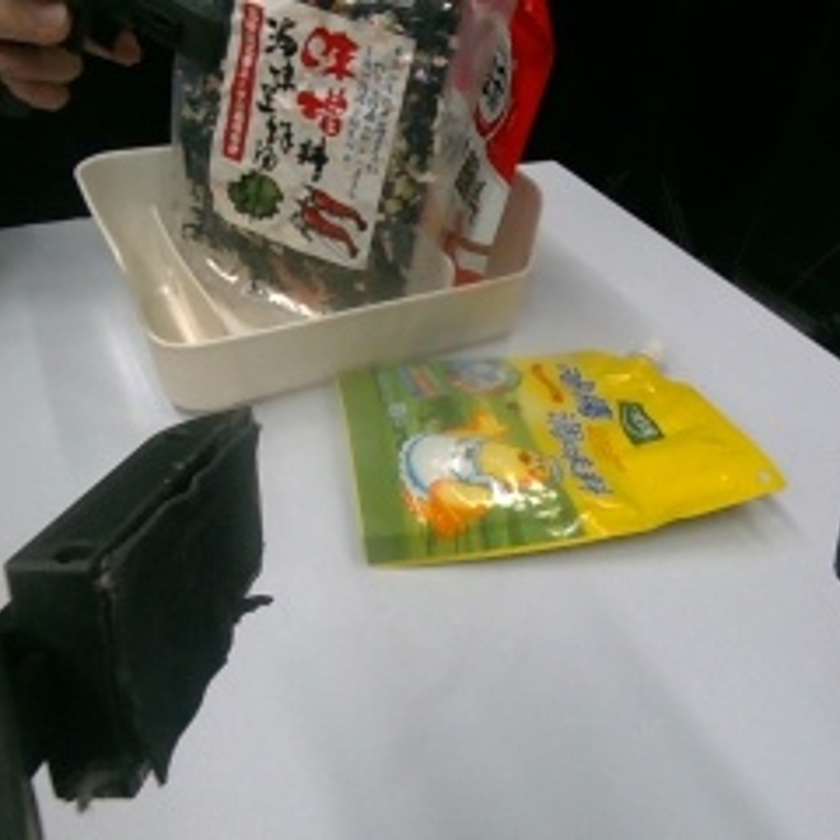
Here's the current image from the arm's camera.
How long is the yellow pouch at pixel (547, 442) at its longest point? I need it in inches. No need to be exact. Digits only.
8

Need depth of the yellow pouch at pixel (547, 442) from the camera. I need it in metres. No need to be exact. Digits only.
0.38

